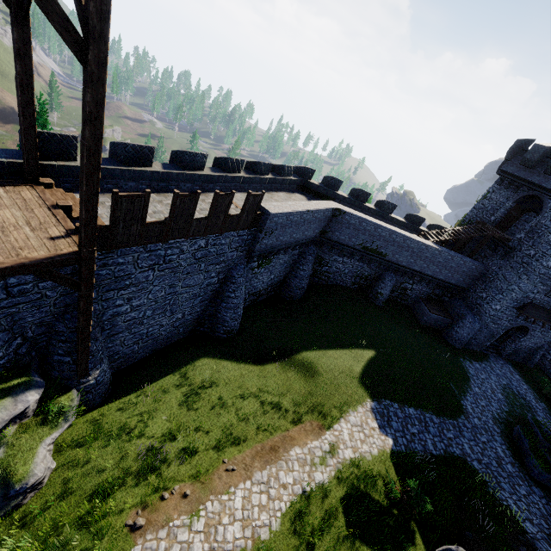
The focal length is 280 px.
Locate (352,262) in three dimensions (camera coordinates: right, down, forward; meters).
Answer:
(6.85, -1.19, 24.50)

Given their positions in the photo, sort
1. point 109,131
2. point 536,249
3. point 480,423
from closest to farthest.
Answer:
point 480,423 < point 536,249 < point 109,131

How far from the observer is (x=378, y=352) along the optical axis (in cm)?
2038

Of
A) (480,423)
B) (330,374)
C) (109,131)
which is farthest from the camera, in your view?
(109,131)

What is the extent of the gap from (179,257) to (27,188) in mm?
5395

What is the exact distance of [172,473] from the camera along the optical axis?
10422mm

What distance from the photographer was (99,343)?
1116 cm

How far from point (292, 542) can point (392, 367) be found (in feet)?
41.9

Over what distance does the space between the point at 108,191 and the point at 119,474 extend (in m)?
10.9

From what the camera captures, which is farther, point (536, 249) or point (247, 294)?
point (536, 249)

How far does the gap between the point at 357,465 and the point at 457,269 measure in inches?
798

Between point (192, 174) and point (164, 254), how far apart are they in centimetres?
520

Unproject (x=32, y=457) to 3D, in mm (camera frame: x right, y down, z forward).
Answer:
(-7642, 5721, 8656)

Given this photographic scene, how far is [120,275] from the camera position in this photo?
1045 centimetres

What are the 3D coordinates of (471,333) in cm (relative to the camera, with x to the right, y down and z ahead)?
(1800, 534, 2531)

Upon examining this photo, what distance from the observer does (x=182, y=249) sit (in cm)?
1205

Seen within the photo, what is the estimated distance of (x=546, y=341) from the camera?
27.8 metres

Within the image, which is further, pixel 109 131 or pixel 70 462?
pixel 109 131

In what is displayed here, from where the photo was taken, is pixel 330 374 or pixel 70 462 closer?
pixel 70 462

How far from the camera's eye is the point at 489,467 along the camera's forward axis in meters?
15.5

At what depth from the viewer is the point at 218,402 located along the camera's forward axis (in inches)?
550

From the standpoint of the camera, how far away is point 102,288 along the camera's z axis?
10219 millimetres

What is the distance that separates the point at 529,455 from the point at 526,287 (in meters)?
12.9
